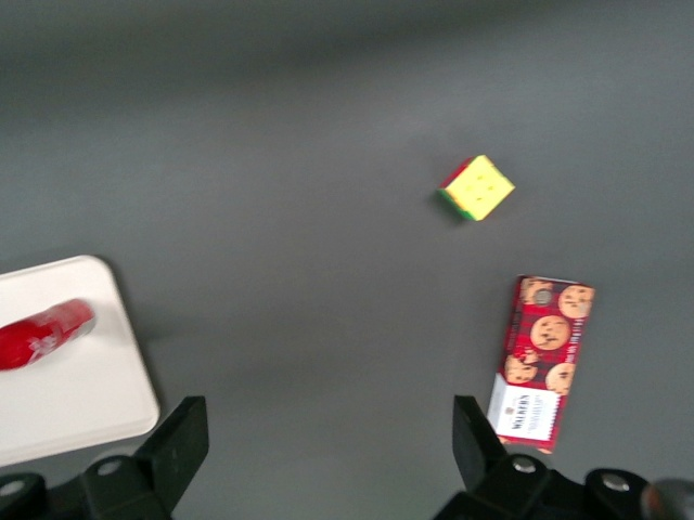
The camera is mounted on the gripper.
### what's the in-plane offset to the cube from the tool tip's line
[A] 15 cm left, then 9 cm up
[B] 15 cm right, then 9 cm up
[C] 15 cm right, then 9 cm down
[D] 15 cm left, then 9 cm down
B

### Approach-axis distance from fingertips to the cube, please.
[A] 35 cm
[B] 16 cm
A

